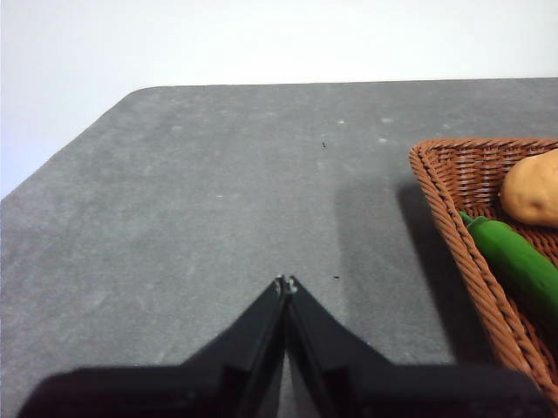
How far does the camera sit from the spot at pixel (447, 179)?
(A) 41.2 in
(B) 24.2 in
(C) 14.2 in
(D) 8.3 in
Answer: C
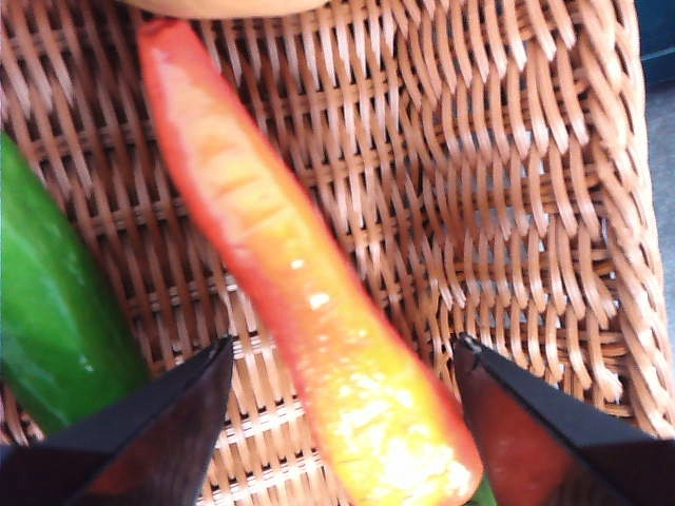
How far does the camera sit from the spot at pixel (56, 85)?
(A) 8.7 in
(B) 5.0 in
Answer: B
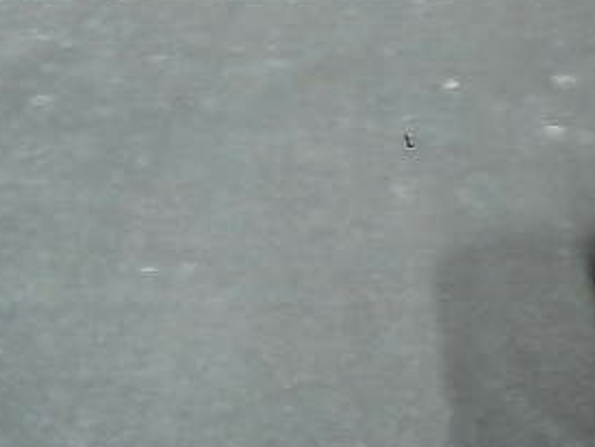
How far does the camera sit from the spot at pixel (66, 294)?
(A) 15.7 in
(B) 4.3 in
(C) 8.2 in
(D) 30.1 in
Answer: A
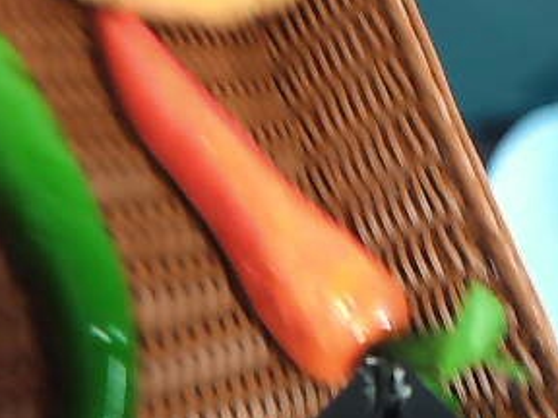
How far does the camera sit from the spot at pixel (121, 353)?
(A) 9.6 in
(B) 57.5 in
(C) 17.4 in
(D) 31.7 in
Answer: A
